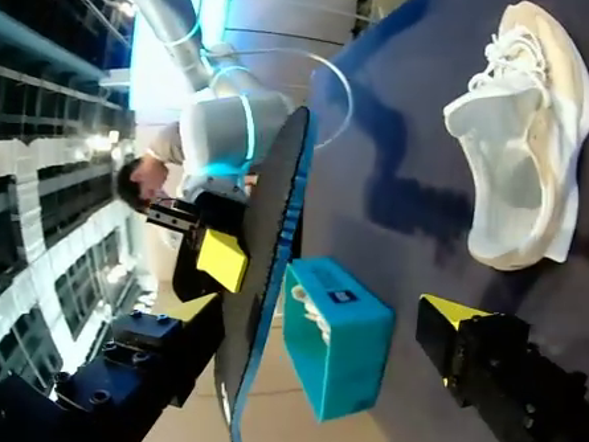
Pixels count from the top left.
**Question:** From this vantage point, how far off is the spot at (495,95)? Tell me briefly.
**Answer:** That's 131 millimeters.

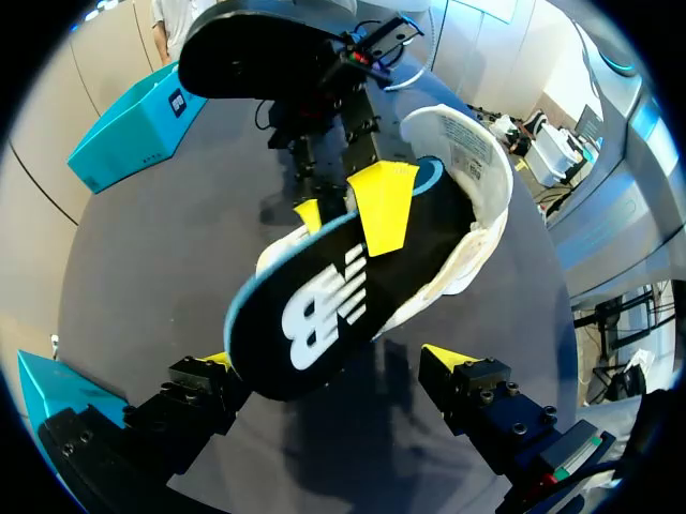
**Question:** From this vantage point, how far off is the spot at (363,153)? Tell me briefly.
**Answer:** That's 82 millimeters.

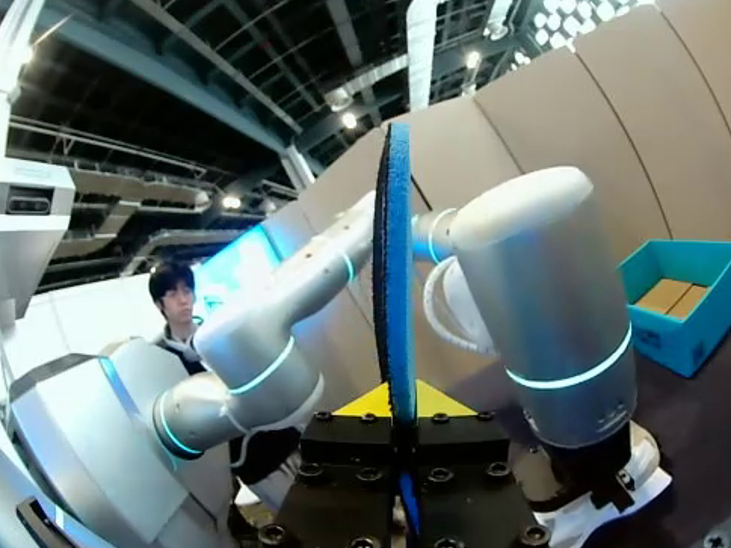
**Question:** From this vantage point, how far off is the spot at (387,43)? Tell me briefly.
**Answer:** That's 4790 millimeters.

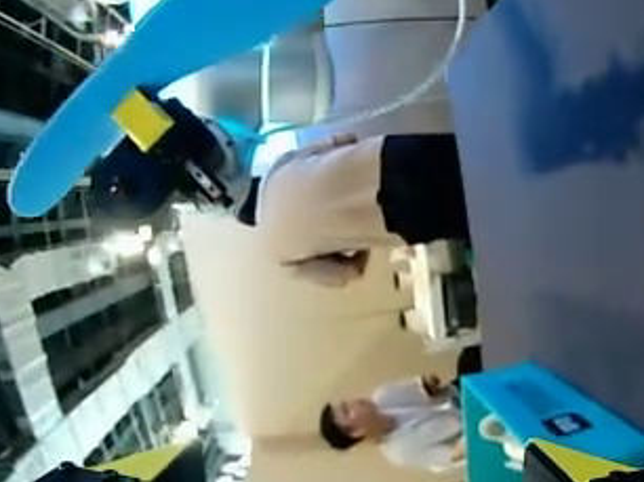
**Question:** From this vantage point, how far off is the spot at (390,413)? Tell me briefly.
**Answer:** That's 2003 millimeters.

